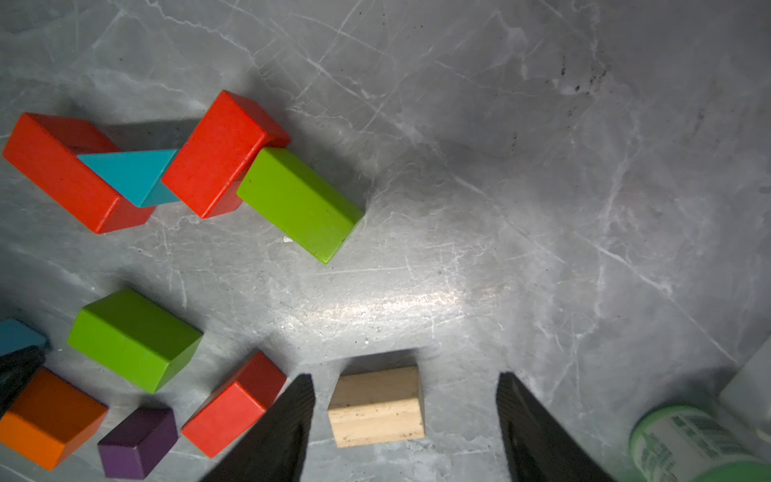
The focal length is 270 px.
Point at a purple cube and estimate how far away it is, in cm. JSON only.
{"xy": [132, 449], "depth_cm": 18.8}
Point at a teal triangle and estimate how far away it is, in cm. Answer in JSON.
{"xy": [132, 171], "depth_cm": 14.4}
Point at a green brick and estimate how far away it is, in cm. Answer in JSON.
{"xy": [127, 333], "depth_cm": 16.9}
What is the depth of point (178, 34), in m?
0.156
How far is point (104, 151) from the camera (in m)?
0.161
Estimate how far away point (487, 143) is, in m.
0.162
